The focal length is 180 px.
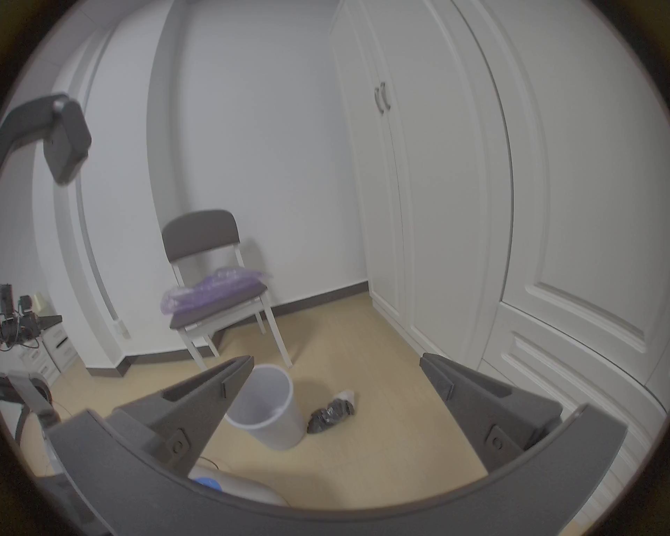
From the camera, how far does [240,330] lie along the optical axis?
1139 millimetres

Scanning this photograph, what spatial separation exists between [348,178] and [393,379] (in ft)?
3.818

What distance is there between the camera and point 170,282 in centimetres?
74.1

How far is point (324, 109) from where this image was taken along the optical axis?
946 mm

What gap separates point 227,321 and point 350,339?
617mm

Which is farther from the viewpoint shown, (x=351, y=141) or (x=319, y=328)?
(x=319, y=328)

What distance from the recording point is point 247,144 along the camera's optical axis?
0.898 meters

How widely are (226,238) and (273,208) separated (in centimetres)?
35.0

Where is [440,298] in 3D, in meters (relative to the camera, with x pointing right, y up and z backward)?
(0.344, -0.097, -0.536)

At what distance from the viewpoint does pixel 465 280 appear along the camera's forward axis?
1.382 ft

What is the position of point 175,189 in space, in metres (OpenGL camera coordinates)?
(-0.980, 0.486, -0.830)

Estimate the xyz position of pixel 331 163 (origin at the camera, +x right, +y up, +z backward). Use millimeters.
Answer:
(-23, 676, -1068)

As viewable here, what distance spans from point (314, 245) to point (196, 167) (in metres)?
0.914

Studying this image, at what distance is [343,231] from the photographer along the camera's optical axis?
3.989ft

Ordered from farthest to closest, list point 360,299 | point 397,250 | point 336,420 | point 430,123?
1. point 360,299
2. point 397,250
3. point 336,420
4. point 430,123

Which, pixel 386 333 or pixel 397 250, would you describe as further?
pixel 386 333

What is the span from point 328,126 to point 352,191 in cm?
46.4

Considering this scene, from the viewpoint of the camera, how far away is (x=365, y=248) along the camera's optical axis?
104.3 centimetres

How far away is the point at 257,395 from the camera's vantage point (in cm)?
53.7

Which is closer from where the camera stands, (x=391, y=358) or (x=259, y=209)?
(x=391, y=358)

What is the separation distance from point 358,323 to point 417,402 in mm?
566

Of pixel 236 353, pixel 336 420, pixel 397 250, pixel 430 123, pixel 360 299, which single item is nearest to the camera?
pixel 430 123

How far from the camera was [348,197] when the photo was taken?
45.69 inches
